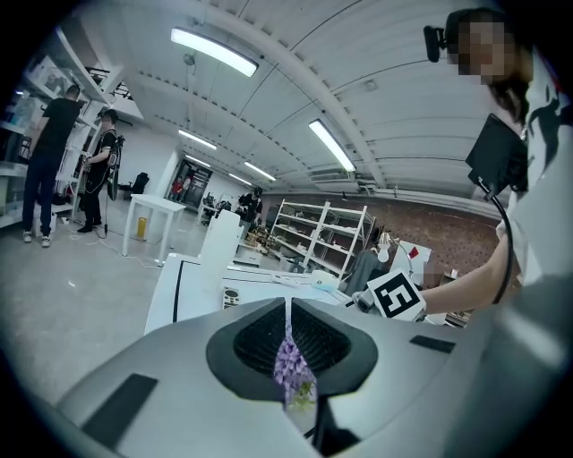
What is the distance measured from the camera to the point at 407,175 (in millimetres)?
2089

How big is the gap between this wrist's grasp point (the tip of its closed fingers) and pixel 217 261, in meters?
0.26

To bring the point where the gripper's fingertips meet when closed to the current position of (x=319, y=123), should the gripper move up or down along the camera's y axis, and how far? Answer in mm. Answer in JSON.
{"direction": "up", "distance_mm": 1519}

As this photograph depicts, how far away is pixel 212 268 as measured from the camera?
297 mm

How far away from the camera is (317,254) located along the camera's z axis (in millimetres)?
3593

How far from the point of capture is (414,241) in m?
2.06

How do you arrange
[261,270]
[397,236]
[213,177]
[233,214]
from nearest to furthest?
[233,214] → [261,270] → [397,236] → [213,177]

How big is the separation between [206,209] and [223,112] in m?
3.50

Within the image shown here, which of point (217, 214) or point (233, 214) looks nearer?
point (233, 214)

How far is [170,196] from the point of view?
166.51 inches

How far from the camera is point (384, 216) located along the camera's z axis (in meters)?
2.64

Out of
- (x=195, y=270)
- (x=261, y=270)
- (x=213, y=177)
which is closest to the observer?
(x=195, y=270)

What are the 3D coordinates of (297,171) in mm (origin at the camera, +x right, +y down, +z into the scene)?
(267, -1834, 3919)

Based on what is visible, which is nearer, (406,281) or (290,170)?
(406,281)

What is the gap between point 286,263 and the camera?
11.076 feet

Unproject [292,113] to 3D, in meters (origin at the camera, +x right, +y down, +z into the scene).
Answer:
(0.058, -2.036, 1.892)

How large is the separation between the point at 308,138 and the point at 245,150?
2337 millimetres

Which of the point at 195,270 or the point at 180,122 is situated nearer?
the point at 195,270

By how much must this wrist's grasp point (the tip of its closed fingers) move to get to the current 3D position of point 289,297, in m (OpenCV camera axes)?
(-0.005, 0.184, 0.346)

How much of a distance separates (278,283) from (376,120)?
2.34 metres

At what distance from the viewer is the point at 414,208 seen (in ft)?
7.13

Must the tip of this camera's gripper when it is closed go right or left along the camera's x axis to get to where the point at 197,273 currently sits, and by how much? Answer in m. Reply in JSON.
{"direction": "left", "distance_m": 0.286}

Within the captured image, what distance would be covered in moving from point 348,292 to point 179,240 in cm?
349.6

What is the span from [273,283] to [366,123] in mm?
2392

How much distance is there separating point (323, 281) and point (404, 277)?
20.28 inches

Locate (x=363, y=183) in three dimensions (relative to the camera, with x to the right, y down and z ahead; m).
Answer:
(1.713, -1.102, 2.815)

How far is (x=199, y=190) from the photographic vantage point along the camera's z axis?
4477 mm
